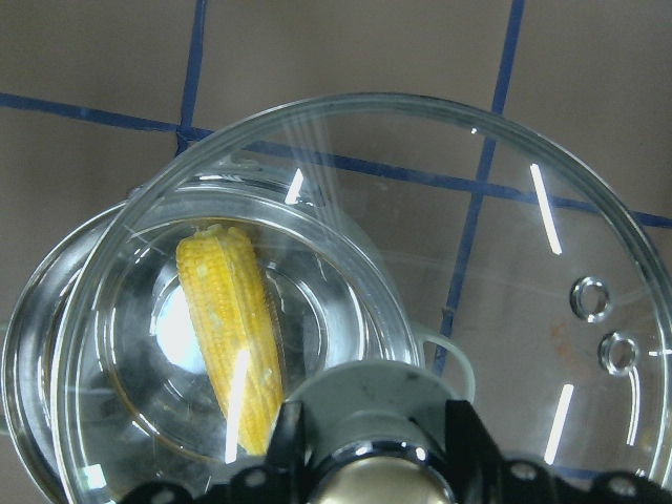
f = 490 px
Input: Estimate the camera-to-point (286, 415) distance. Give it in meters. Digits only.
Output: 0.145
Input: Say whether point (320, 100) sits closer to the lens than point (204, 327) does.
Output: yes
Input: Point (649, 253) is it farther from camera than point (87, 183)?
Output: no
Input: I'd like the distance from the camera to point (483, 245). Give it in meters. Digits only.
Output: 0.410
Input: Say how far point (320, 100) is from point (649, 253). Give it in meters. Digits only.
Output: 0.140
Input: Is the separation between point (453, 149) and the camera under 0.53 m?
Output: yes
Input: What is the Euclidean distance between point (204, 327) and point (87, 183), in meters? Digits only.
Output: 0.170
